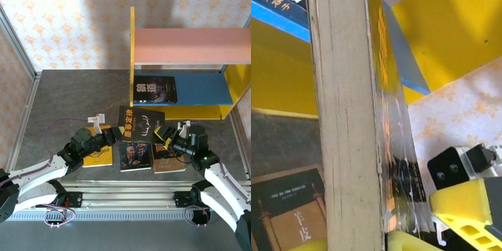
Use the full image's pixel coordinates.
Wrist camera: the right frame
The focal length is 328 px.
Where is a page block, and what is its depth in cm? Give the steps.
Pixel: (347, 139)
Edges: (320, 132), (375, 128)
Span in the image = √((375 - 320)² + (132 - 128)²) = 55 px
Actual span ≈ 1.2 cm
Distance = focal length × actual span / span in the image = 328 × 1.2 / 55 = 7.2 cm
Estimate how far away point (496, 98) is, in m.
0.681
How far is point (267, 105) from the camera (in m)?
0.403
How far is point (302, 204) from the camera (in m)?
0.369
